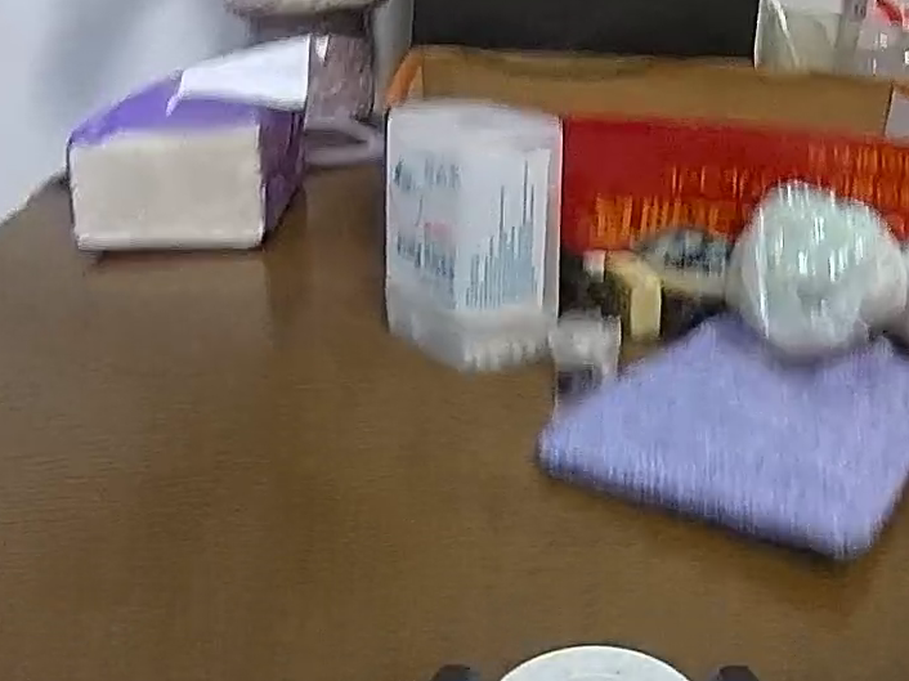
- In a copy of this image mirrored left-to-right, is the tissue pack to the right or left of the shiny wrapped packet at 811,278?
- Right
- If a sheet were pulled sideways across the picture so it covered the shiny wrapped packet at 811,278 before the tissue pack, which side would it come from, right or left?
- Right
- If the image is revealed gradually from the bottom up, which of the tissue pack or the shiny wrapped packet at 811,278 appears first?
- The shiny wrapped packet
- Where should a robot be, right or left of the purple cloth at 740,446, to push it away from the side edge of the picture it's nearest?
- Right
